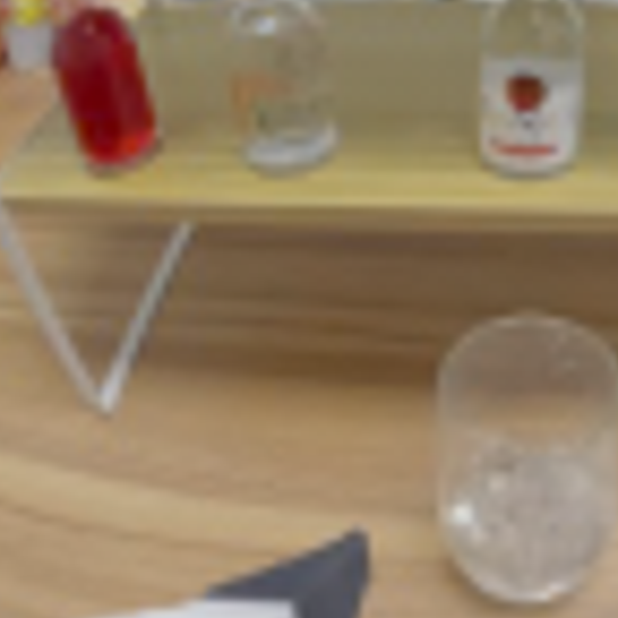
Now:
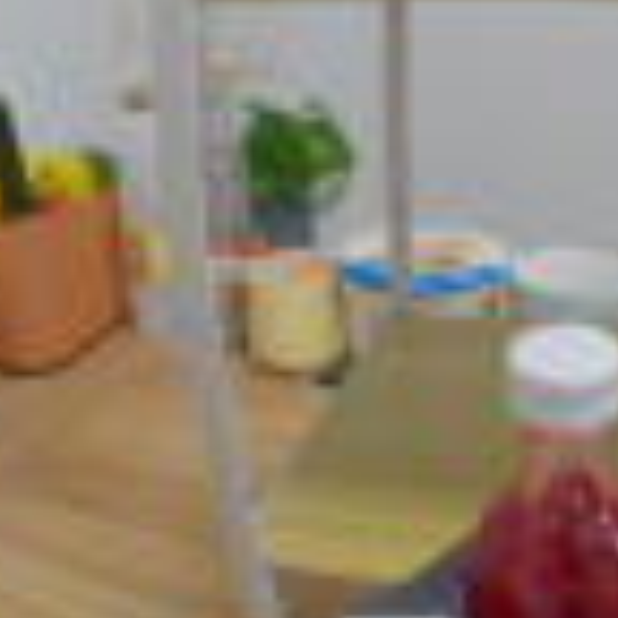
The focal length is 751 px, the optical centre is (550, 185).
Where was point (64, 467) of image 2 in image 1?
out of view
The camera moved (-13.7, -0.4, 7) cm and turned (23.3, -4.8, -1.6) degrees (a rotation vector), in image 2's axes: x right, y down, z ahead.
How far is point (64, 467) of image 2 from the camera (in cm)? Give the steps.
Match in image 1: out of view, so can't triangulate
Depth ≈ 43.8 cm
